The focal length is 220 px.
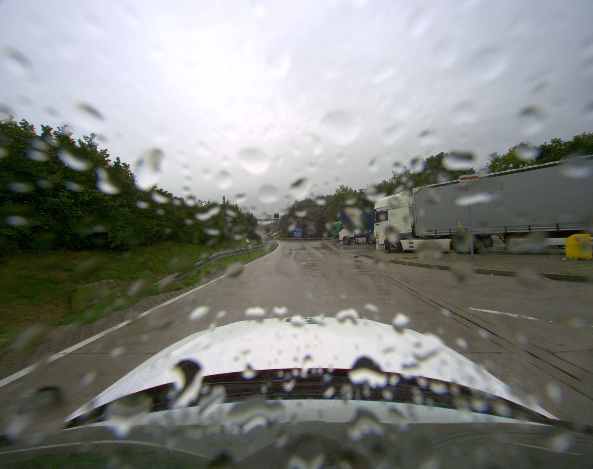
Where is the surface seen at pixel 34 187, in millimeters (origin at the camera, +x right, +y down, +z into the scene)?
(-8589, -1442, 7162)

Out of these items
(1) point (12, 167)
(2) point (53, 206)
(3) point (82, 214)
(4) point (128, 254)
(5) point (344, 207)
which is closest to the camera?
(1) point (12, 167)

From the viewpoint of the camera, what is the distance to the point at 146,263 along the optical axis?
9967 millimetres

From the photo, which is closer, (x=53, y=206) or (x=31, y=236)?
(x=31, y=236)

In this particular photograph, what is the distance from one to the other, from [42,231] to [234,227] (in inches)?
651

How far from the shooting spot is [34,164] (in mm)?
7122

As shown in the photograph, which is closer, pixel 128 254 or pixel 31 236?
pixel 31 236

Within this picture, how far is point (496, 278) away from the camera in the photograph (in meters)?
6.48

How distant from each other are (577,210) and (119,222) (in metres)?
19.1

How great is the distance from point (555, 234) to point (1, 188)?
65.6 feet

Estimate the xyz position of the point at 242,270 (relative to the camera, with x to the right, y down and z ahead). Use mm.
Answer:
(-2529, 1616, 9713)

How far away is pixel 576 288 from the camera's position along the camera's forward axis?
5.05 metres

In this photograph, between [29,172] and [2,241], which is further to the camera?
[29,172]

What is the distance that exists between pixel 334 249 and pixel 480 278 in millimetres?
16243

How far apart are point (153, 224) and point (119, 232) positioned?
2.33 metres

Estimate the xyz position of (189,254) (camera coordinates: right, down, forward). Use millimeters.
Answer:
(-6826, 1292, 13617)

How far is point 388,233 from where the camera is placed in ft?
48.4

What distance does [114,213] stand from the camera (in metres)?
9.33

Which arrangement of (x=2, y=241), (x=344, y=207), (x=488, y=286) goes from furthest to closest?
(x=344, y=207)
(x=2, y=241)
(x=488, y=286)

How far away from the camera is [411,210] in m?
15.0

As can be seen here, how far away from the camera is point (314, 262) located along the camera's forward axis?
480 inches

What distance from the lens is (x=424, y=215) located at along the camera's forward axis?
1308 centimetres

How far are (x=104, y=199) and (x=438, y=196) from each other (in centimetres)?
1594
